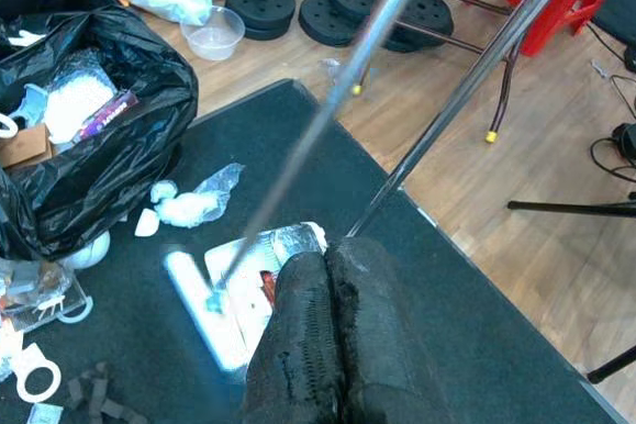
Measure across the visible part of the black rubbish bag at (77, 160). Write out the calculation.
Real size ≈ 34.1 cm
Endpoints: (2, 60), (120, 217)
Apparent size = sqrt((120 - 2)^2 + (217 - 60)^2) = 196 px
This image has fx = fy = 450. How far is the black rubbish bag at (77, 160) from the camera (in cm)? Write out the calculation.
Distance from the camera = focal length * real size / apparent size = 450 * 34.1 / 196 = 78.3 cm
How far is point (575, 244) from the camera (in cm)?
115.0
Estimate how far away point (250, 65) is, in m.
1.188
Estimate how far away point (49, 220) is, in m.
0.745
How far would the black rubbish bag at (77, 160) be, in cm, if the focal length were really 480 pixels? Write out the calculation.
Distance from the camera = focal length * real size / apparent size = 480 * 34.1 / 196 = 83.5 cm
